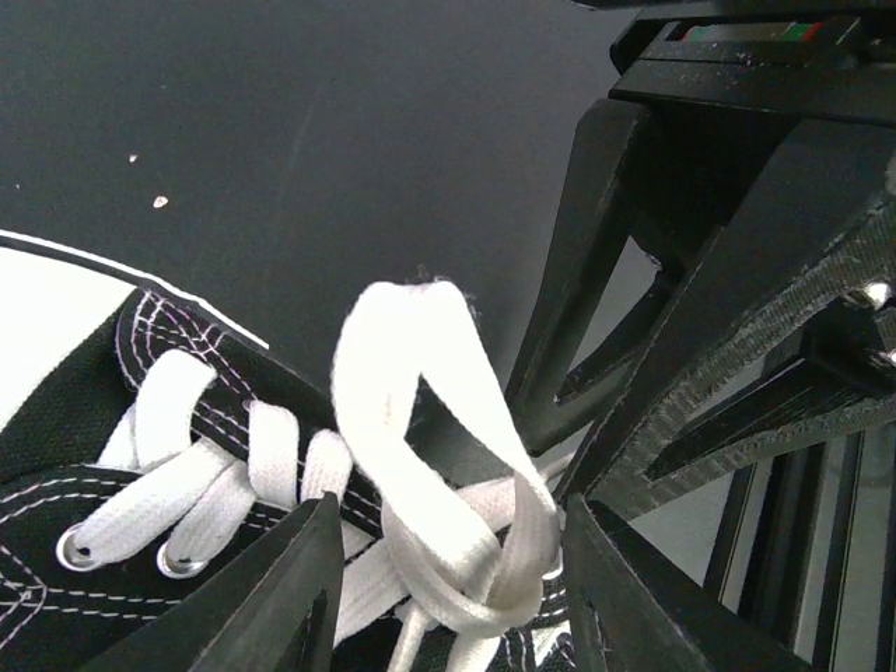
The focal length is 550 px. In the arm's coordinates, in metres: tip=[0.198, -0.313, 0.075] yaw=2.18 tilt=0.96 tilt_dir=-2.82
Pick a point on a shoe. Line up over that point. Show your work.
Shoe: at (165, 444)
Spot straight below the gripper: (452, 530)
Error right in the picture ~ -0.051 m
Error up in the picture ~ 0.015 m
Picture right, in the arm's axes = (cos(yaw), sin(yaw)) = (cos(2.18), sin(2.18)) = (-0.572, 0.820)
Picture up, in the arm's axes = (-sin(yaw), cos(yaw)) = (-0.820, -0.572)
Move = error right * picture right + error up * picture up = -0.051 * (-0.572, 0.820) + 0.015 * (-0.820, -0.572) = (0.017, -0.050) m
Goal = tip + move = (0.198, -0.313) + (0.017, -0.050) = (0.215, -0.363) m
Length of the move = sqrt(0.017**2 + (-0.050)**2) = 0.053 m
Lined up already (within 0.02 m)? 0.053 >= 0.02, so no
